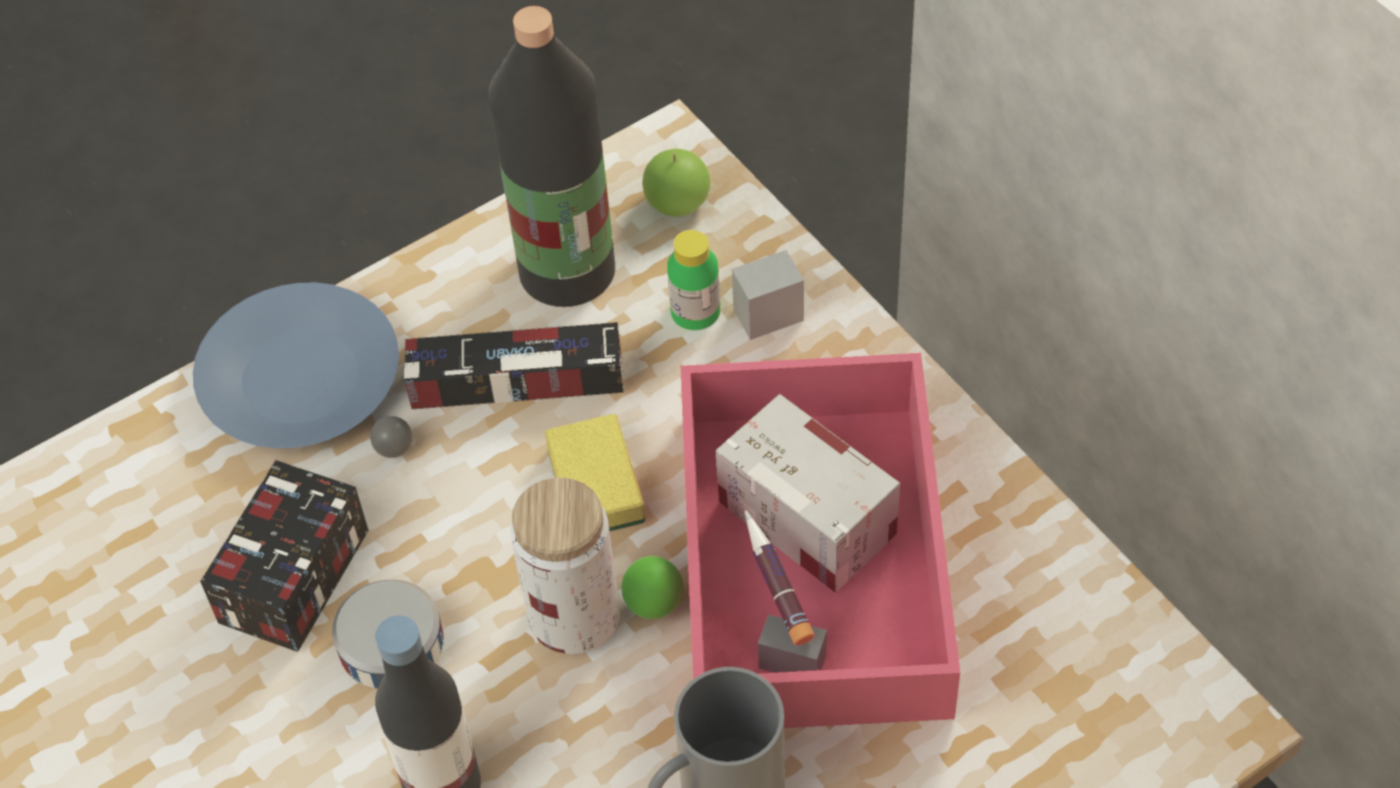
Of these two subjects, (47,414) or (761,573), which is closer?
(761,573)

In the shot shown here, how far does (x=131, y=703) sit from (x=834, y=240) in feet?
4.641

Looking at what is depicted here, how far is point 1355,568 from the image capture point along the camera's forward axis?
2.068 m

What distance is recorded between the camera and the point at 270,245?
9.677 ft

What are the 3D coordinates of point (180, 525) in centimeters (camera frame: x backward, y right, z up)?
(-182.9, -43.4, -11.0)

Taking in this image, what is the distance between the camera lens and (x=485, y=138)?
10.003 ft

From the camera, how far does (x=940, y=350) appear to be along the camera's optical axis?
260.5cm

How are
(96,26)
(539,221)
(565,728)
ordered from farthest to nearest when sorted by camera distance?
(96,26)
(539,221)
(565,728)

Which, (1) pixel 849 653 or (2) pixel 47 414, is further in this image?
(2) pixel 47 414

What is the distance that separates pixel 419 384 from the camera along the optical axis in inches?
73.25

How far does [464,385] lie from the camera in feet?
6.123

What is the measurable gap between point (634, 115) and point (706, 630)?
4.727ft

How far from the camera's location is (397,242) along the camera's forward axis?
2944mm

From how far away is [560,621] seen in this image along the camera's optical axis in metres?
1.695

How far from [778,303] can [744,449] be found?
0.620 ft

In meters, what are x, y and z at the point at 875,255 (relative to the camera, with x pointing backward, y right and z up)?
(-2.899, 0.233, 0.184)

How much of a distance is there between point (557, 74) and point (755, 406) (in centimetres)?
32.7
